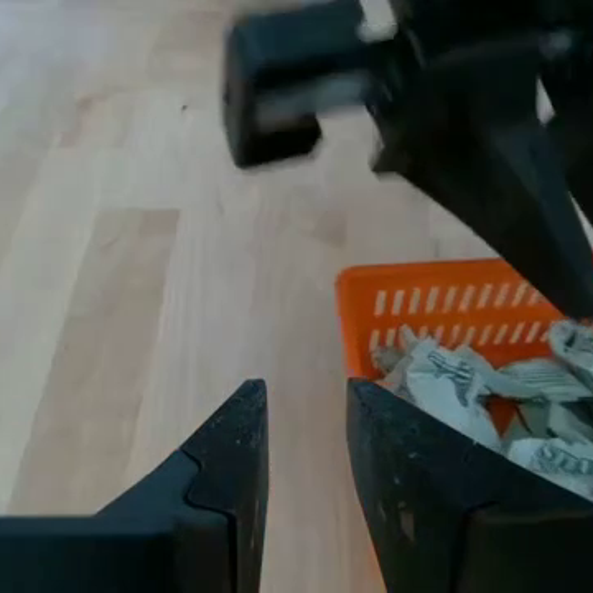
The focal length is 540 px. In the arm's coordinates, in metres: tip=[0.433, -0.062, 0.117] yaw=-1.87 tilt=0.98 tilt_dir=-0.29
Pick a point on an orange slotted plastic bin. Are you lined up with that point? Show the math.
Orange slotted plastic bin: pixel (466, 302)
Going straight down, the gripper lands at: (286, 533)
Error right in the picture ~ 0.076 m
Error up in the picture ~ 0.079 m
Picture right, in the arm's axes = (cos(yaw), sin(yaw)) = (cos(-1.87), sin(-1.87)) = (-0.295, -0.956)
Picture up, in the arm's axes = (-sin(yaw), cos(yaw)) = (0.956, -0.295)
Move = error right * picture right + error up * picture up = 0.076 * (-0.295, -0.956) + 0.079 * (0.956, -0.295) = (0.053, -0.096) m
Target = tip + move = (0.433, -0.062) + (0.053, -0.096) = (0.486, -0.158) m
Distance to move = sqrt(0.053**2 + (-0.096)**2) = 0.110 m
Lined up (within 0.02 m)? 0.110 >= 0.02, so no
